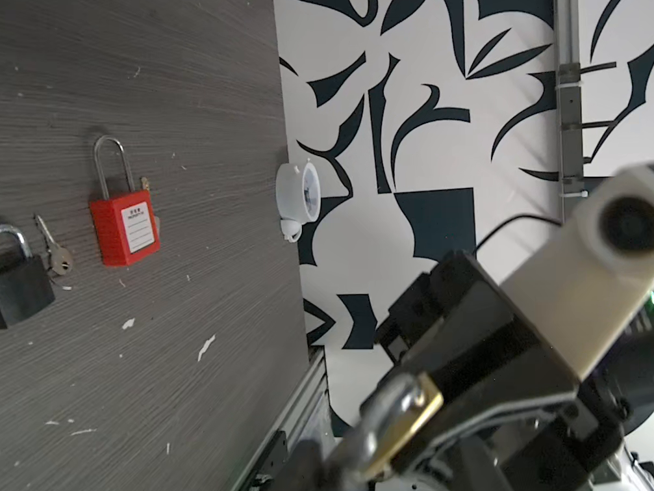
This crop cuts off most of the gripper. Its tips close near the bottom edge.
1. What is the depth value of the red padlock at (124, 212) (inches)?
Estimated at 12.3 inches.
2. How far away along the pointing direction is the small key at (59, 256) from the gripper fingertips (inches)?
About 7.1 inches.
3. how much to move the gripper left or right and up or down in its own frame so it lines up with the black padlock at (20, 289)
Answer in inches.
Move 7.9 inches to the left and 2.2 inches down.
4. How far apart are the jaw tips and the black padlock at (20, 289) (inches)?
I estimate 9.9 inches.
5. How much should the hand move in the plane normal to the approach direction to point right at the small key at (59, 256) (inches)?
Aligning the claw with the small key at (59, 256) in the gripper's own frame takes 8.1 inches to the left and 2.3 inches down.
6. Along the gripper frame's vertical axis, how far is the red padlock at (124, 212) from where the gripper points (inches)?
The up/down move of the end effector in its own frame that lines it up with the red padlock at (124, 212) is 2.0 inches down.
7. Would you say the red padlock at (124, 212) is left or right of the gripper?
Confirmed: left.
